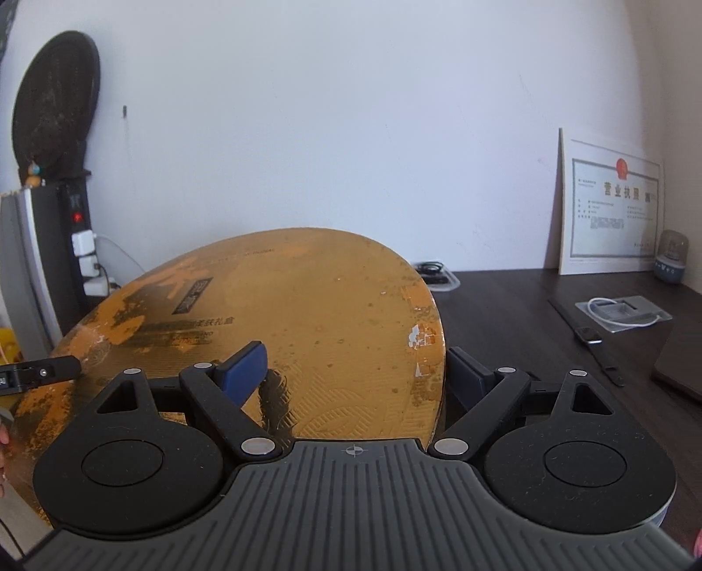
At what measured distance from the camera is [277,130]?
0.539m

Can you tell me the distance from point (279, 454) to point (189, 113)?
66.7 cm

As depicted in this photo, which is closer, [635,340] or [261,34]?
[635,340]

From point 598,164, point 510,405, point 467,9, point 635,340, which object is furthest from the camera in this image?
point 598,164

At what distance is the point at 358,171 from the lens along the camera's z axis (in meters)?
0.569

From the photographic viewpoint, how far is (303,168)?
565mm

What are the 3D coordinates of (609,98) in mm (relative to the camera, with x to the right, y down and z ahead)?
(566, -413, 488)

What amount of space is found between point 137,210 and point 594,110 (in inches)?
40.20

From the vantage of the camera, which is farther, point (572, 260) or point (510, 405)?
point (572, 260)

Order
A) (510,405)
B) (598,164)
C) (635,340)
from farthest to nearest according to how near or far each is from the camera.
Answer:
(598,164)
(635,340)
(510,405)

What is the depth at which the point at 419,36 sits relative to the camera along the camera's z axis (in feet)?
1.555

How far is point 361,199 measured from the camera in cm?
58.6

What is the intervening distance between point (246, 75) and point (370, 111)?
0.247 m

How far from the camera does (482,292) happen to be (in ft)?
1.833

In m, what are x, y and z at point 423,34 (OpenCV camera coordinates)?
(0.119, -0.457, 0.472)

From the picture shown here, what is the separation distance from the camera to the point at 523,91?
50.5 cm

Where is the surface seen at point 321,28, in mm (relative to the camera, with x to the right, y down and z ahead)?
(-70, -464, 468)

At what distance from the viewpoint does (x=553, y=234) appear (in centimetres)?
60.7

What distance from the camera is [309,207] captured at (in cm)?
59.0

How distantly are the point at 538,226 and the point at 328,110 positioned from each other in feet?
1.558

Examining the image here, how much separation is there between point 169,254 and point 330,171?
383mm

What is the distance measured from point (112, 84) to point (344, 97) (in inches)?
21.19
